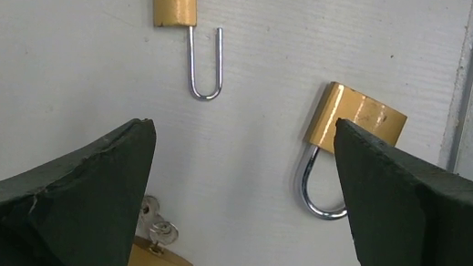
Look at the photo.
Prompt: At what distance from the camera does the rectangular brass padlock at [175, 4] appear?
A. 25 centimeters
B. 43 centimeters
C. 14 centimeters
Response: A

Prompt: How far left/right must the TCP travel to sit in line with the rectangular brass padlock at [175, 4]?
A. right: 5 centimeters
B. left: 5 centimeters
Response: B

